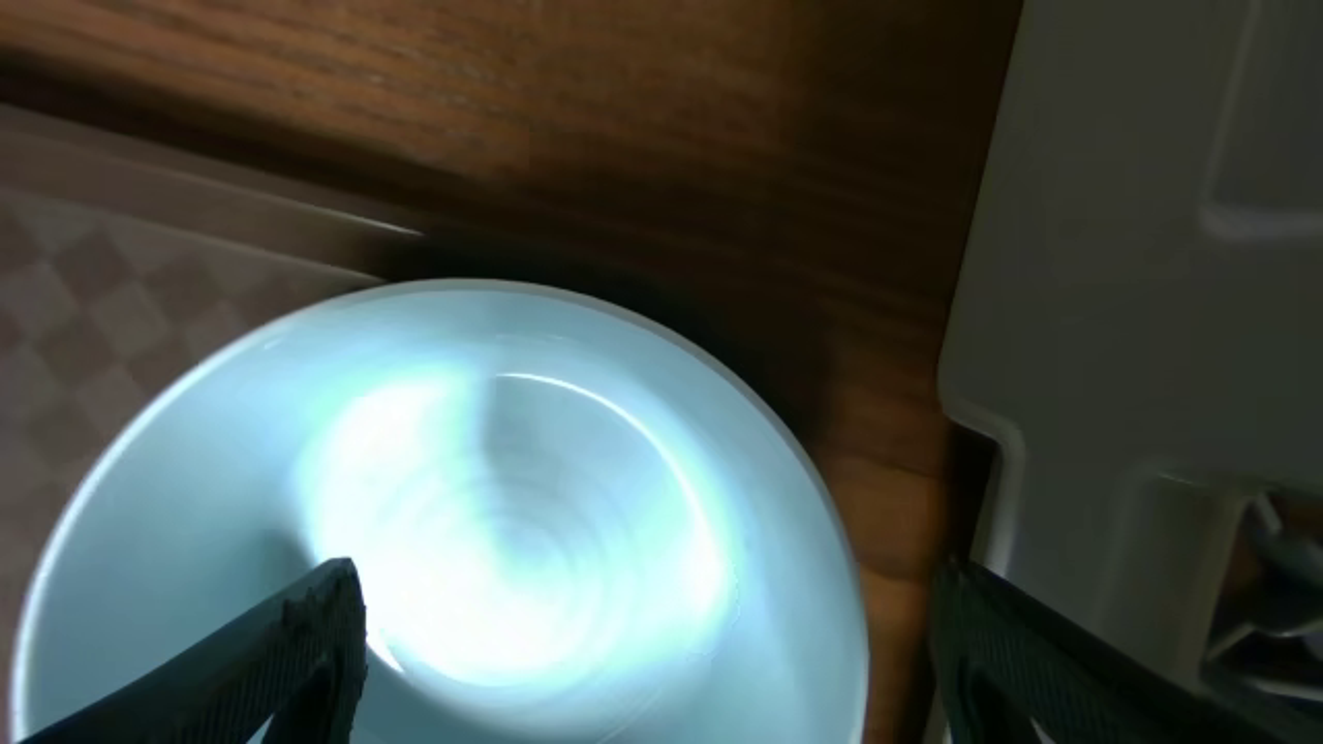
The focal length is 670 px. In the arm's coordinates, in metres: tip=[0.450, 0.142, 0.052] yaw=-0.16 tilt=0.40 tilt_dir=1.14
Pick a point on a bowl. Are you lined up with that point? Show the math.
Bowl: pixel (476, 435)
Going straight down, the gripper lands at: (630, 524)
Offset right in the image ≈ -0.032 m
Offset up in the image ≈ 0.019 m
Image right, in the arm's axes = (cos(yaw), sin(yaw)) = (cos(-0.16), sin(-0.16)) = (0.987, -0.159)
Image up, in the arm's axes = (-sin(yaw), cos(yaw)) = (0.159, 0.987)
Move = offset right × image right + offset up × image up = -0.032 × (0.987, -0.159) + 0.019 × (0.159, 0.987) = (-0.029, 0.024) m
New position = tip + move = (0.450, 0.142) + (-0.029, 0.024) = (0.421, 0.166) m
Distance to move = √((-0.029)² + 0.024²) = 0.038 m
Lined up (within 0.02 m)? 0.038 ≥ 0.02, so no
